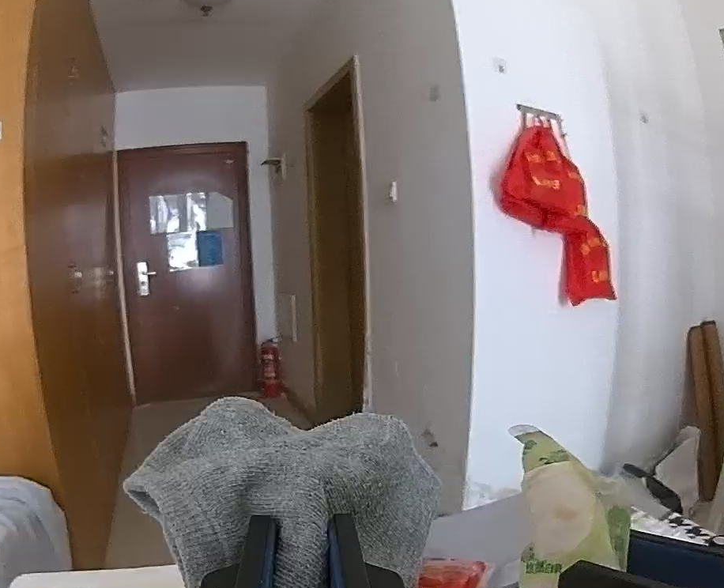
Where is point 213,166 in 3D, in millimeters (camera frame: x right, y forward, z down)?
(-1127, 3660, -1050)

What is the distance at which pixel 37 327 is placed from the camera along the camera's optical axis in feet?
3.720

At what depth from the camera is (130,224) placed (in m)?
3.426

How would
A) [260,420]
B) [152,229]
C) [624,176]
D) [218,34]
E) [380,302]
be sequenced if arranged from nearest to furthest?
[260,420] < [624,176] < [380,302] < [218,34] < [152,229]

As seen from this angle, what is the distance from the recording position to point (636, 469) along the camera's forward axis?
168.5cm

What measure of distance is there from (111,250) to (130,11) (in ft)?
5.580

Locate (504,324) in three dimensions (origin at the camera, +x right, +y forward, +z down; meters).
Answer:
(0.457, 1.516, 0.083)

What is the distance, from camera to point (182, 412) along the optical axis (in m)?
3.288

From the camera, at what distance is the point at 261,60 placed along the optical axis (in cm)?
324.5

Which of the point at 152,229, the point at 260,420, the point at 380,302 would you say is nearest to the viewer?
the point at 260,420

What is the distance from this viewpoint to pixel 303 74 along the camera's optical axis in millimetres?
2867

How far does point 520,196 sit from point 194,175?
2.891 meters

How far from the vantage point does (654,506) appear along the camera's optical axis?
57.1cm

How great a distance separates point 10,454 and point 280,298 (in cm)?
272.2

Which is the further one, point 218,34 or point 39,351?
point 218,34

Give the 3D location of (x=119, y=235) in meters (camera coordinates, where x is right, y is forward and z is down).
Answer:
(-1.815, 3.399, -0.523)

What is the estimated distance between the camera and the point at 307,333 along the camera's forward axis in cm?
308.6

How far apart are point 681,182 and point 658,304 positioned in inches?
24.46

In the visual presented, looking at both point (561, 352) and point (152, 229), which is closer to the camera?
point (561, 352)

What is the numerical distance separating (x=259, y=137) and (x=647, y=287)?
305.0cm

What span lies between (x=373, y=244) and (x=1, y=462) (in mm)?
1659

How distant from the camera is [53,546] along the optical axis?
3.176ft
